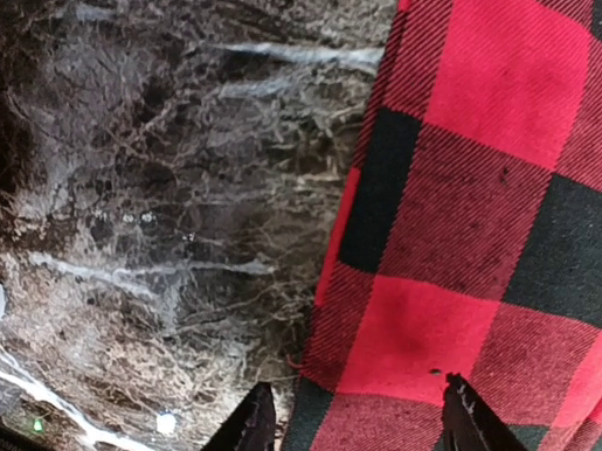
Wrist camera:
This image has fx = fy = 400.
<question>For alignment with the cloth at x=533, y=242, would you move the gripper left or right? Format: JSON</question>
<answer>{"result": "right"}</answer>
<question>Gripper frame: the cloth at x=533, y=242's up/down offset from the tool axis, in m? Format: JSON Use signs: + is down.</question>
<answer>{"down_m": -0.03}</answer>
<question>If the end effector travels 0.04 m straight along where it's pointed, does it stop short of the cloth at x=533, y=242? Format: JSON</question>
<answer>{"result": false}</answer>
